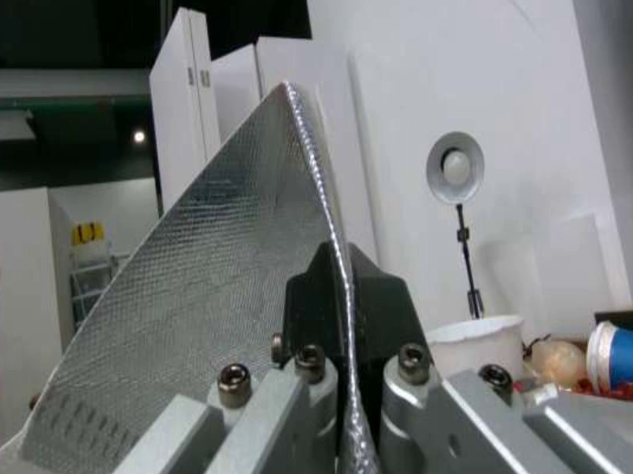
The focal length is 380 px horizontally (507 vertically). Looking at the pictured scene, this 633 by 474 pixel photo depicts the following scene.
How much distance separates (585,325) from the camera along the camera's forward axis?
86.1 cm

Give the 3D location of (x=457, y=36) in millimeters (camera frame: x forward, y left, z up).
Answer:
(1177, -428, 455)

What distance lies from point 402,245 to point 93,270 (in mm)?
3208

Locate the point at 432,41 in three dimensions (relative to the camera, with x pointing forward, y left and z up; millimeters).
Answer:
(1277, -382, 482)

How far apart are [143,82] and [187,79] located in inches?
134.06

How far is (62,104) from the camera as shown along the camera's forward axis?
3951 millimetres

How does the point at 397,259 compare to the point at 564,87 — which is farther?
the point at 397,259

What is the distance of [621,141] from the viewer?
85.8cm

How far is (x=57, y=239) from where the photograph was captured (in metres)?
3.191

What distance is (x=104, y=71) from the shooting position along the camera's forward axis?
13.173 ft

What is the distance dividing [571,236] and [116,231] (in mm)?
5348

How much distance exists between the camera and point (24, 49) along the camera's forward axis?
381.0 centimetres

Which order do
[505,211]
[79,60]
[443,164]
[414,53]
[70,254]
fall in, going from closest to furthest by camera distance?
[443,164], [505,211], [414,53], [70,254], [79,60]

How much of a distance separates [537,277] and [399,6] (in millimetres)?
863

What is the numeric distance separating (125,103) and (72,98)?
1.854 ft

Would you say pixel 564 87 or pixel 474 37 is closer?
pixel 564 87

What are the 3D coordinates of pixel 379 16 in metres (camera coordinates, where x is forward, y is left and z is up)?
(1.520, -0.249, 0.648)

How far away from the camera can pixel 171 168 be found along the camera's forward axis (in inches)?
59.08

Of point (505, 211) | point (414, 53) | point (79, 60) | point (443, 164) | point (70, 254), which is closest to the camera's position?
point (443, 164)

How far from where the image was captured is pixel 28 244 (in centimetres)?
295.7

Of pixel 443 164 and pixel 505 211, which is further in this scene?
pixel 505 211

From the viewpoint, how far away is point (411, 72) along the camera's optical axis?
1.381 metres

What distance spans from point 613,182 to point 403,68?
0.765 metres
